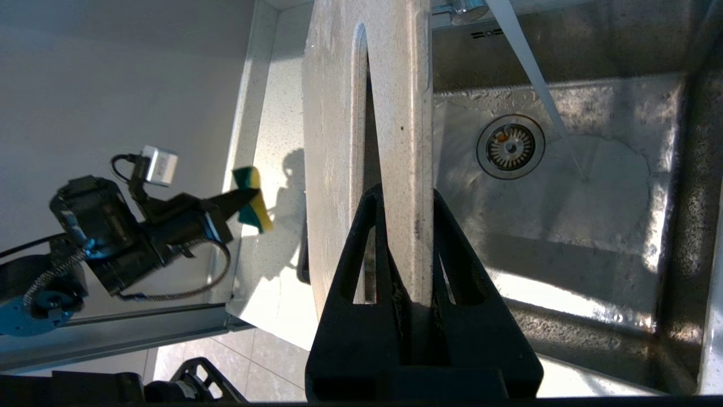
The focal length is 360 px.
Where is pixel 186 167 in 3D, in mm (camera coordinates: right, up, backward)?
(-303, 65, -632)

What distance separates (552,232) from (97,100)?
72.5 cm

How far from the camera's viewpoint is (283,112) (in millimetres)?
676

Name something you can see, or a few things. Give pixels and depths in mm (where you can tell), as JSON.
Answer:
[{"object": "sink drain", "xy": [510, 146], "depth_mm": 637}, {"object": "board", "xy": [395, 85]}]

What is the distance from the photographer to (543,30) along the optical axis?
500 millimetres

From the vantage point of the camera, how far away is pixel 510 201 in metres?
0.624

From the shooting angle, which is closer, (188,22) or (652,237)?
(652,237)

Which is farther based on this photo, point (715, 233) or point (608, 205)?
point (608, 205)

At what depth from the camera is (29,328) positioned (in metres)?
0.394

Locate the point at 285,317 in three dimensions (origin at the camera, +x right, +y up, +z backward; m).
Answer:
(-0.126, -0.189, -0.607)

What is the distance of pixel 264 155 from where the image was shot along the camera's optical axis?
69.2cm

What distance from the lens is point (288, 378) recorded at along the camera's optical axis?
1683 millimetres

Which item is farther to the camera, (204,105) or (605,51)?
(204,105)

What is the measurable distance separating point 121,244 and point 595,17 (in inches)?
24.83

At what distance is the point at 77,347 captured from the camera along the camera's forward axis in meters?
0.559

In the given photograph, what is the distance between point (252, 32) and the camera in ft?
2.262

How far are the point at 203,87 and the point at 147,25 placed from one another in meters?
0.119

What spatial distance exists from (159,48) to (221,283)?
42.0 cm
